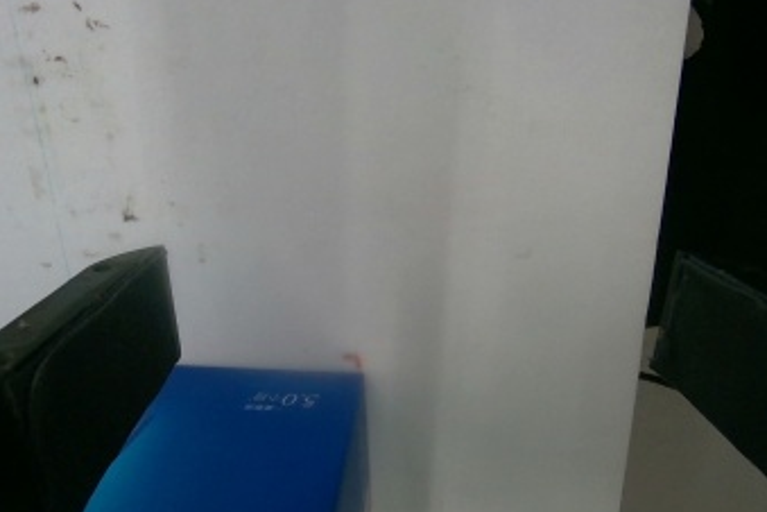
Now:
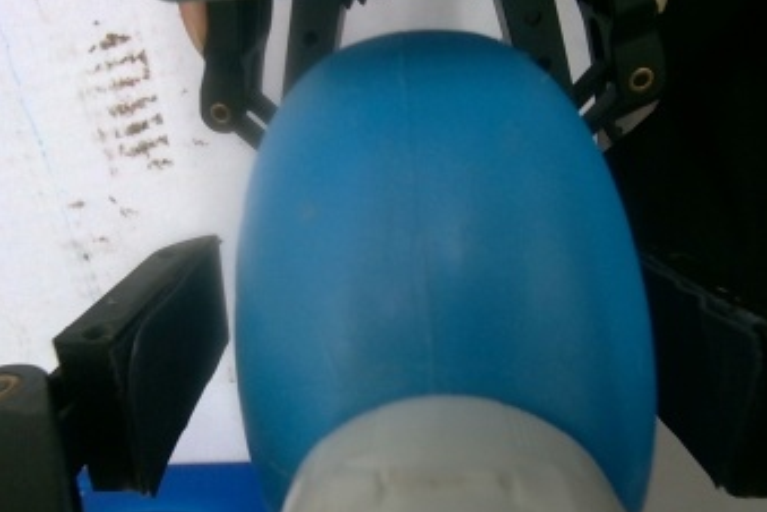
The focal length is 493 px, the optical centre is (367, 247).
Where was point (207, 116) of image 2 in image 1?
moved
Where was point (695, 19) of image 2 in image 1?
out of view
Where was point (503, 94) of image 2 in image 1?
out of view
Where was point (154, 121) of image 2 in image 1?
out of view
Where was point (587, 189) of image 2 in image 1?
moved
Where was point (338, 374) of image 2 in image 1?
out of view
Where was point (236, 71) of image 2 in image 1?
moved
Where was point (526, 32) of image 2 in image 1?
moved
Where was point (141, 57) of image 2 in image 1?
out of view
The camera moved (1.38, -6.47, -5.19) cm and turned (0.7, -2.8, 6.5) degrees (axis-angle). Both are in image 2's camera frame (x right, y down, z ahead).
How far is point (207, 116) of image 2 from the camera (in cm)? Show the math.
Same point in image 1: it moved, so can't triangulate
Estimated depth ≈ 12.0 cm
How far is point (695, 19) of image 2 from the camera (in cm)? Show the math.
Same point in image 1: out of view, so can't triangulate
Estimated depth ≈ 33.9 cm
